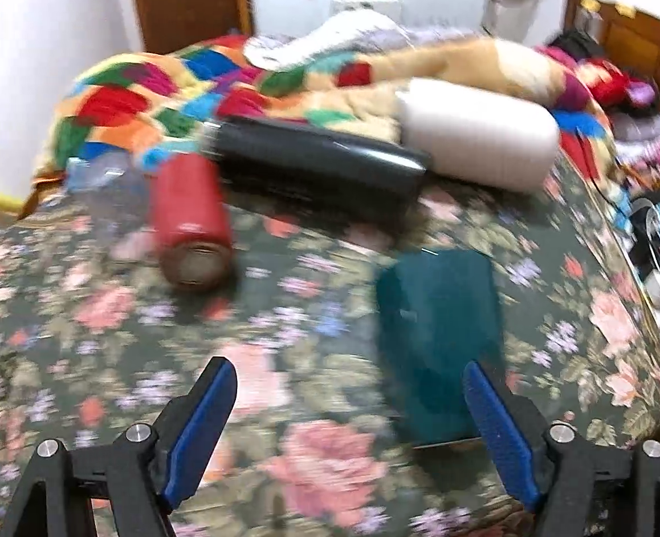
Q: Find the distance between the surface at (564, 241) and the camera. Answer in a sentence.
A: From the lens, the surface at (564, 241) is about 25.0 centimeters away.
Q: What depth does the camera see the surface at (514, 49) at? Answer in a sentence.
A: Measured from the camera, the surface at (514, 49) is 52.8 centimeters away.
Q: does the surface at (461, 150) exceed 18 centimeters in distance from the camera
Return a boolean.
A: True
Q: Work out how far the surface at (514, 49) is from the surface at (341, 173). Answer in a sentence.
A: In the real scene, the surface at (514, 49) and the surface at (341, 173) are separated by 58.9 centimeters, point to point.
